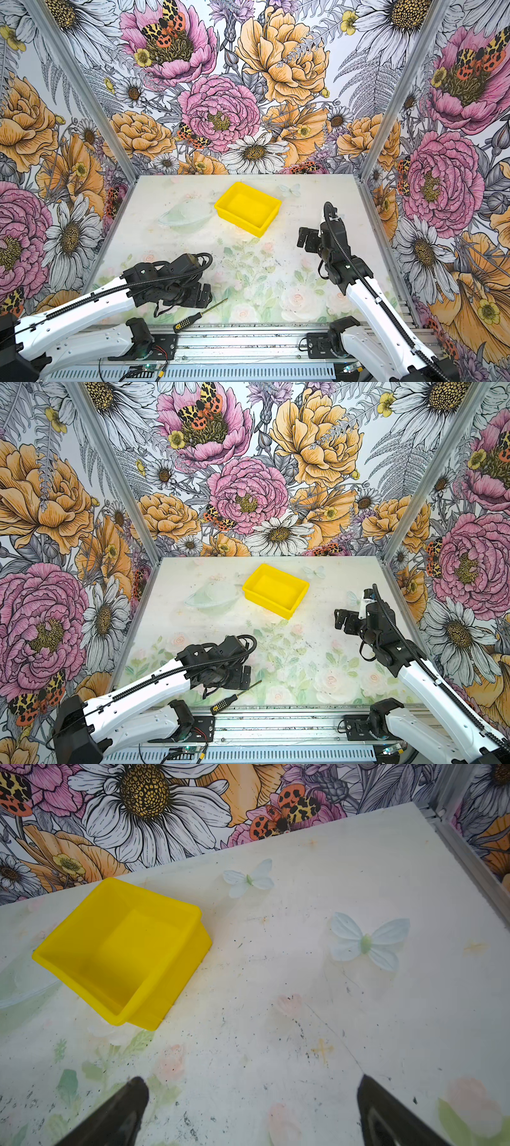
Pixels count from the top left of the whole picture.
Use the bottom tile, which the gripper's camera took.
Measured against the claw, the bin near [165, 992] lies left.
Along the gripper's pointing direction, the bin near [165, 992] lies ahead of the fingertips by 0.194 metres.
